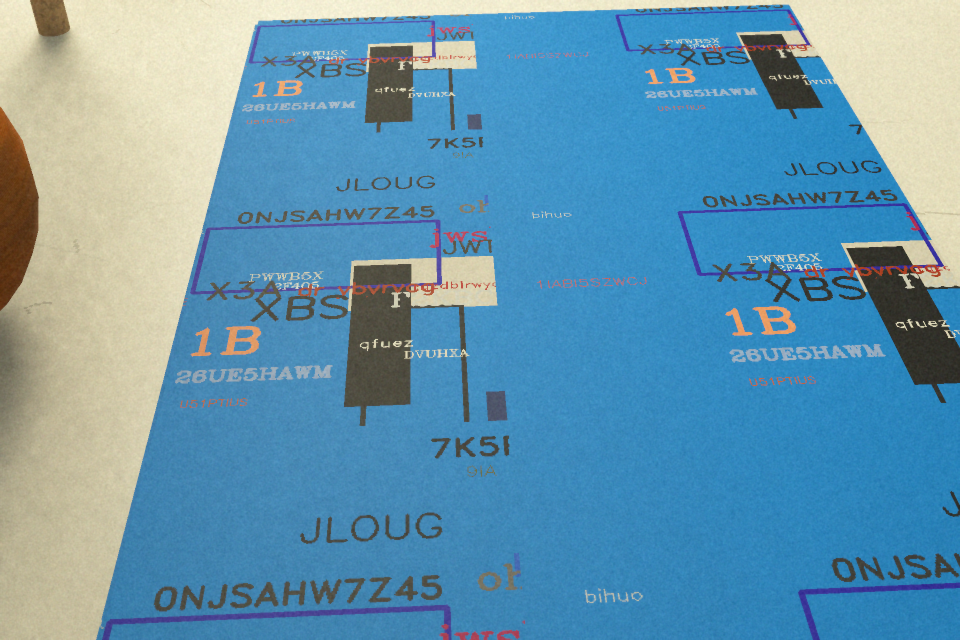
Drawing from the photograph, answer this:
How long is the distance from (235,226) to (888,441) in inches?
4.94

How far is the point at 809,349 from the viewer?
0.633ft

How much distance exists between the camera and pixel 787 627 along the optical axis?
0.150m

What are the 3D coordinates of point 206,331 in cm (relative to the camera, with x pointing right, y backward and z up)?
(-4.7, -19.9, -0.2)

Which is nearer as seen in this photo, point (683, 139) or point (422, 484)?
point (422, 484)

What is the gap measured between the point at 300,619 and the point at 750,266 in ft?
0.349

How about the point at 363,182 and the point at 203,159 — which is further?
the point at 203,159

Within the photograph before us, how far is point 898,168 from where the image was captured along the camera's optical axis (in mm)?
265

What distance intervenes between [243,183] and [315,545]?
9.9 centimetres

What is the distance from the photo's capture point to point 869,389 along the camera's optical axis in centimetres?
18.5

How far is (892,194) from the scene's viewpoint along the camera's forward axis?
0.229m

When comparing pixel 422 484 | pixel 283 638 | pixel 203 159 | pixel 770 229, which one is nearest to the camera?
pixel 283 638

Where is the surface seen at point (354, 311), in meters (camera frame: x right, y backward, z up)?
(-0.022, -0.203, 0.001)

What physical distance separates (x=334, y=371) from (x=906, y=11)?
0.226 metres

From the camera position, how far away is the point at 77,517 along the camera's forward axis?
18.6 centimetres

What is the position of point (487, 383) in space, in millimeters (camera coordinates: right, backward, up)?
(1, -187, -10)

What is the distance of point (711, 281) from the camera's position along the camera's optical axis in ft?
0.682

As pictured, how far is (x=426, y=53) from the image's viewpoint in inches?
11.08

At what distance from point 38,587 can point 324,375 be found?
0.177 ft

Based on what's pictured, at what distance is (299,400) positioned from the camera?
0.606 feet

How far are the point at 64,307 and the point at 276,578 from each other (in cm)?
9.8

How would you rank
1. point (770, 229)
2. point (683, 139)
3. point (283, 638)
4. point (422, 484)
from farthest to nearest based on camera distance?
1. point (683, 139)
2. point (770, 229)
3. point (422, 484)
4. point (283, 638)
